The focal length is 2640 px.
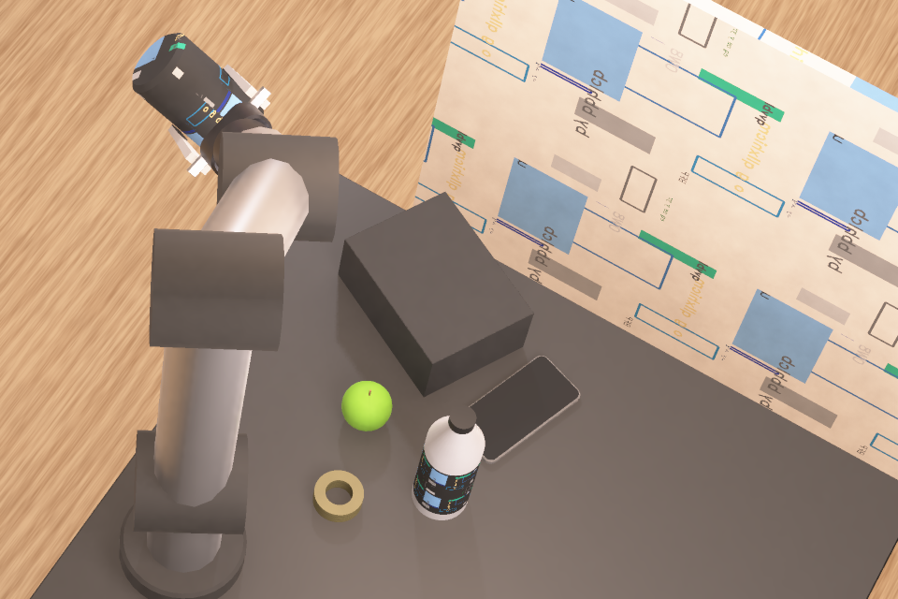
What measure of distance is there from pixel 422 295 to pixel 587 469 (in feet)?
0.935

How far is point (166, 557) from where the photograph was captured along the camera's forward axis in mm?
2933

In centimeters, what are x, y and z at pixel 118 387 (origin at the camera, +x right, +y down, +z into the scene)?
(-49.7, 13.3, 396.7)

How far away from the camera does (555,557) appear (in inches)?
120.77

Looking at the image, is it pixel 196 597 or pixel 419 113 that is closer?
pixel 196 597

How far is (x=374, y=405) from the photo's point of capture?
3.077 m

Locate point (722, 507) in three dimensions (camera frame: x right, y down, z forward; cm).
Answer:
(32.5, 24.7, 313.1)

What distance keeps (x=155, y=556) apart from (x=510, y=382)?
49.5 cm

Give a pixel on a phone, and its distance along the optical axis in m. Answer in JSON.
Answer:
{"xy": [522, 406], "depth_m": 3.155}

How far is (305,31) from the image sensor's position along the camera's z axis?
4.353 meters

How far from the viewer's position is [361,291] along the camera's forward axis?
10.430 feet

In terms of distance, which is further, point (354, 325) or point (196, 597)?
point (354, 325)

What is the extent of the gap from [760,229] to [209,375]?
122.3 cm

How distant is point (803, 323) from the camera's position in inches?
143.73

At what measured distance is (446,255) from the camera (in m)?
3.161

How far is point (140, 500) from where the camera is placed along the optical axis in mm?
2799

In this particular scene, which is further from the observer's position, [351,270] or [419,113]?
[419,113]

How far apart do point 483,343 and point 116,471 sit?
0.960m
